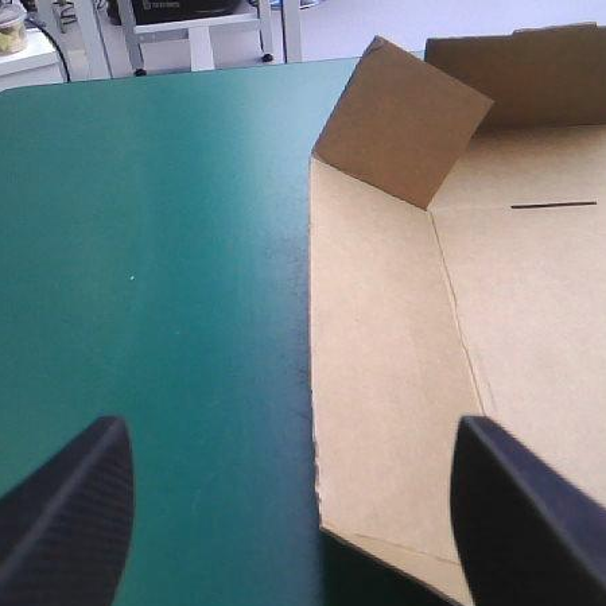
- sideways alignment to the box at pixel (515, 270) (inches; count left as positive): -5.7
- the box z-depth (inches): 16.9
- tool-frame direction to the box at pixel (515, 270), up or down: down
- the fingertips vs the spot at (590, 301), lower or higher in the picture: lower
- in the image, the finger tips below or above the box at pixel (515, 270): below
